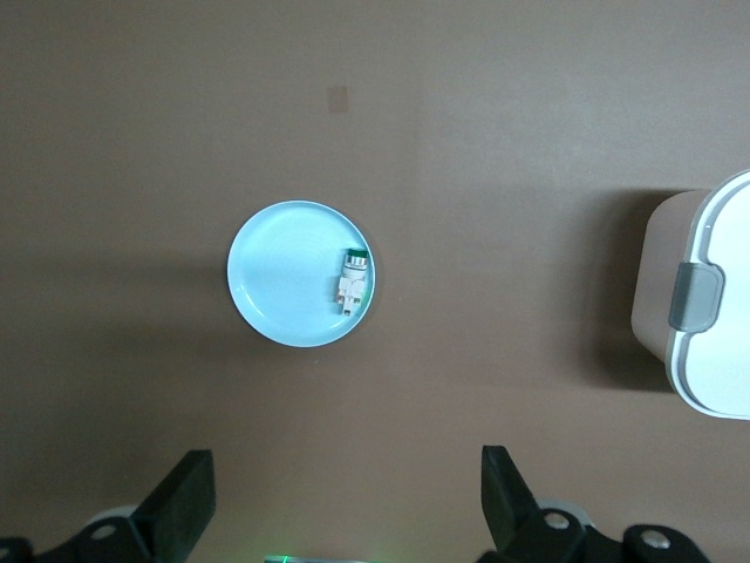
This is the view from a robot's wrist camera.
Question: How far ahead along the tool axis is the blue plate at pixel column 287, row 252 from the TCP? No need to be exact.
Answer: Depth-wise, along the approach, the blue plate lies in front of the fingers by 42 cm.

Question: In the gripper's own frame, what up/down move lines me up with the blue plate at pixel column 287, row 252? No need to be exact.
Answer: The up/down offset of the blue plate at pixel column 287, row 252 from the tool axis, in the gripper's own frame, is 7 cm up.

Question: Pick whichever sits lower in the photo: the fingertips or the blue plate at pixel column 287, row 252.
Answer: In the photo, the fingertips appear lower than the blue plate at pixel column 287, row 252.

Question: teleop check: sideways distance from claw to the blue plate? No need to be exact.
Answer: Measured sideways from the fingers, the position of the blue plate is 11 cm to the left.

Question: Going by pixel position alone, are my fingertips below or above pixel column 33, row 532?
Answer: In the 2D image, the fingertips are above pixel column 33, row 532.

